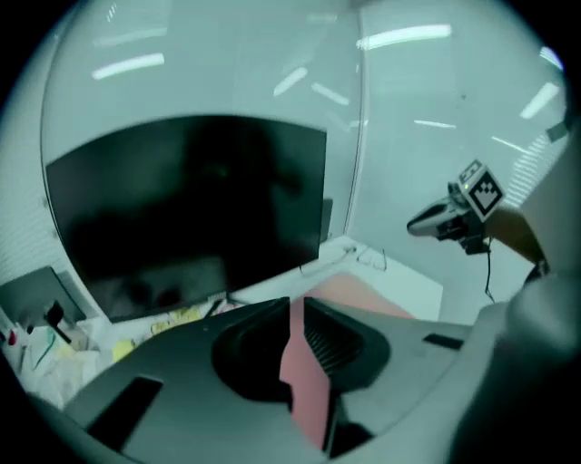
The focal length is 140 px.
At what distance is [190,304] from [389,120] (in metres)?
1.02

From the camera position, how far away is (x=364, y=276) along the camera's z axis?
20.69 inches

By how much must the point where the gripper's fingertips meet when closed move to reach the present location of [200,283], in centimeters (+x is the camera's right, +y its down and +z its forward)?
(-20.8, 5.7, 14.3)

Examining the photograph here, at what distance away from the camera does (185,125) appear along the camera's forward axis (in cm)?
14.9

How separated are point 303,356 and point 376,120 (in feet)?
3.26

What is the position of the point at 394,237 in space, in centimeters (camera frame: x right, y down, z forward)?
(53.3, 3.0, 62.4)

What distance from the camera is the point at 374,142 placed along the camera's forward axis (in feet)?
1.88

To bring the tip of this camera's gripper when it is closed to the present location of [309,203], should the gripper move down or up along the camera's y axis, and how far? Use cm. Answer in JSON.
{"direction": "up", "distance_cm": 12.7}

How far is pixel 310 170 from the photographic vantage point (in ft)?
1.01

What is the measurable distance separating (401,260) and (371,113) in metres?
0.79

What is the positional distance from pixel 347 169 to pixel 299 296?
0.65 meters

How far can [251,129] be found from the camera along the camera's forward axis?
0.678 ft

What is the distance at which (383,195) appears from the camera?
2.040 feet

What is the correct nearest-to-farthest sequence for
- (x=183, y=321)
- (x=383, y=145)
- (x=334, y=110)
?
(x=183, y=321) < (x=334, y=110) < (x=383, y=145)

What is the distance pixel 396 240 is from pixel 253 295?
0.72m

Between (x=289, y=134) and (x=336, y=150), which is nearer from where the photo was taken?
(x=289, y=134)

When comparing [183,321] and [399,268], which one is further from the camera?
[399,268]

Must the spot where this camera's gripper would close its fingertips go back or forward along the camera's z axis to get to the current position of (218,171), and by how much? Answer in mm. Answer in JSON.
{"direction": "forward", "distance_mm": 97}

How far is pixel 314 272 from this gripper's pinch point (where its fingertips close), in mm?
455

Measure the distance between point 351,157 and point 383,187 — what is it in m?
0.23

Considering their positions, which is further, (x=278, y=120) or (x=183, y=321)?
(x=183, y=321)

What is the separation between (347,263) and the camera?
60.0 centimetres

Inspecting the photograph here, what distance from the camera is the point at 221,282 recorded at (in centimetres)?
28.0

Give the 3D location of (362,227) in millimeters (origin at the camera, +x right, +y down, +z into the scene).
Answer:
(418, -31, 770)

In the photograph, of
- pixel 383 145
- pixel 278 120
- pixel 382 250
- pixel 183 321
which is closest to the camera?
pixel 278 120

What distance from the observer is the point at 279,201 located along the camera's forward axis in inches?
11.60

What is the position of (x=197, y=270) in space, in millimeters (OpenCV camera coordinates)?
(-195, 79, 243)
